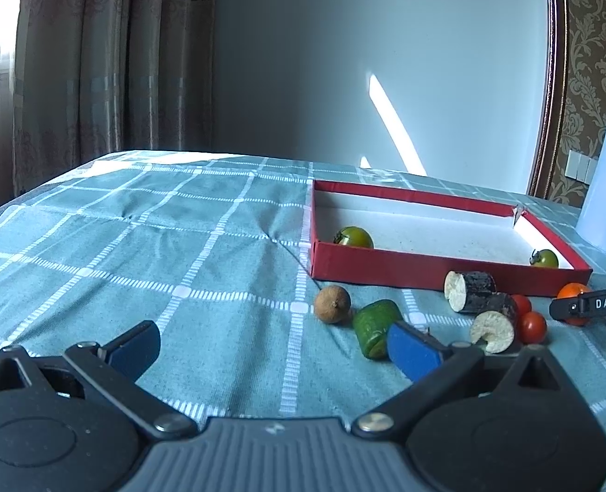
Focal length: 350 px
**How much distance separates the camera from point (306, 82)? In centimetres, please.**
114.2

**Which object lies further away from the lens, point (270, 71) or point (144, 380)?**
point (270, 71)

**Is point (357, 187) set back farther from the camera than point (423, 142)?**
no

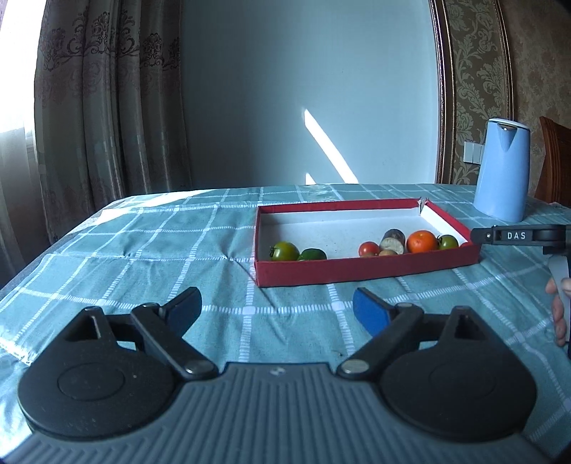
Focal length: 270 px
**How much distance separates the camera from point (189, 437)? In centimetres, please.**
3.7

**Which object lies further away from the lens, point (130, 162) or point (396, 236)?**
point (130, 162)

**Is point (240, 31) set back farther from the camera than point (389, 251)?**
yes

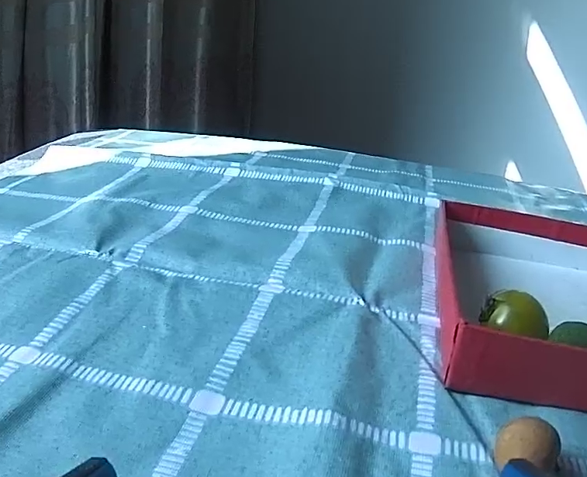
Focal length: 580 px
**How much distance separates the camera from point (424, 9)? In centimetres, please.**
112.5

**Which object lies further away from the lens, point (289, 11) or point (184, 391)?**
point (289, 11)

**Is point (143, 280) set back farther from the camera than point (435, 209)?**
no

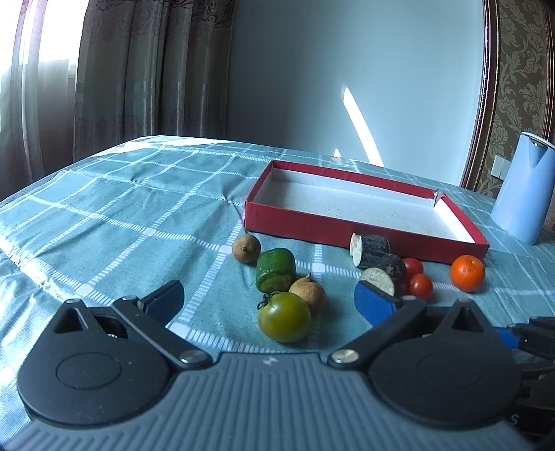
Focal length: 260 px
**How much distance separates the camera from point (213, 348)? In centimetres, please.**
14.8

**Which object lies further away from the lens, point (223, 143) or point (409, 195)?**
point (223, 143)

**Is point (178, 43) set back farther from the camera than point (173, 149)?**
yes

